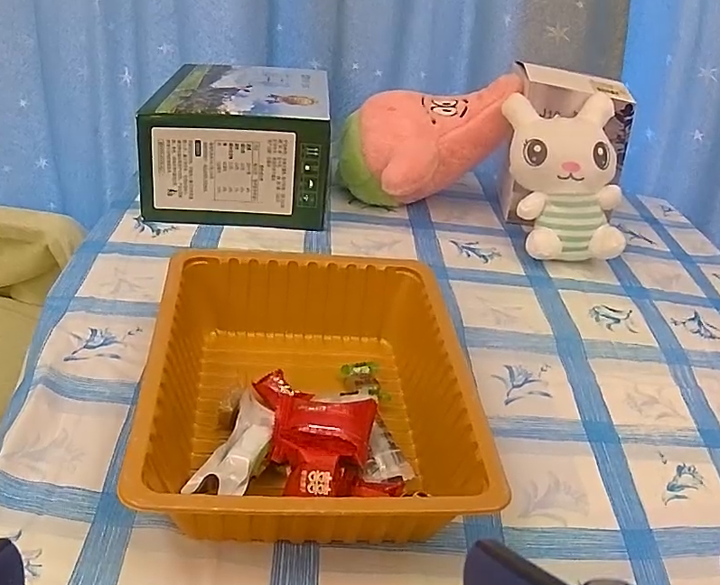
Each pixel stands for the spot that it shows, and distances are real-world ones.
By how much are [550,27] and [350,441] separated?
70.9 cm

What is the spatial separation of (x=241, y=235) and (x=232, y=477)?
14.48 inches

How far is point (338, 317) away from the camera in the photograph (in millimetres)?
568

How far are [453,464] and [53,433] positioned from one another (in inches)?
10.83

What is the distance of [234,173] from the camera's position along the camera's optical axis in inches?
27.51

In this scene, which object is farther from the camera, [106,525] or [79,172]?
[79,172]

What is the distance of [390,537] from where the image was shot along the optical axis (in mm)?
385

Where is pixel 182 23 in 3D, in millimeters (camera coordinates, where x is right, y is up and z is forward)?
(-267, 438, 995)

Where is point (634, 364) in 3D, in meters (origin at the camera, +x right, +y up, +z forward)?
(0.260, -0.059, 0.595)

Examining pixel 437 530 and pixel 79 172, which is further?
pixel 79 172

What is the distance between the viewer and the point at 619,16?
2.854ft

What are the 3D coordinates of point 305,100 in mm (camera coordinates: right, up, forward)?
(-56, 217, 739)

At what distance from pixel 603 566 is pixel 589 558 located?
0.01m

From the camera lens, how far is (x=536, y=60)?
89.4cm

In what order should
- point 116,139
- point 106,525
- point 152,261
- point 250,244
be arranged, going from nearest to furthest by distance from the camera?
point 106,525 → point 152,261 → point 250,244 → point 116,139

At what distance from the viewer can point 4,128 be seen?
1188mm

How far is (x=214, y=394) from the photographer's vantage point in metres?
0.49

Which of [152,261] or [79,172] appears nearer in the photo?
[152,261]

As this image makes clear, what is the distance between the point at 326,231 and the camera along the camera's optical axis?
74.0cm

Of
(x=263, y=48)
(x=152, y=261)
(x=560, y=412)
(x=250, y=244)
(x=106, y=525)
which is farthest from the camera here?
(x=263, y=48)

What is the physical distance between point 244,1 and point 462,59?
344 mm

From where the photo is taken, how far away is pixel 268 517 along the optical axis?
1.149ft

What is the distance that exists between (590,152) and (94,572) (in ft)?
2.04
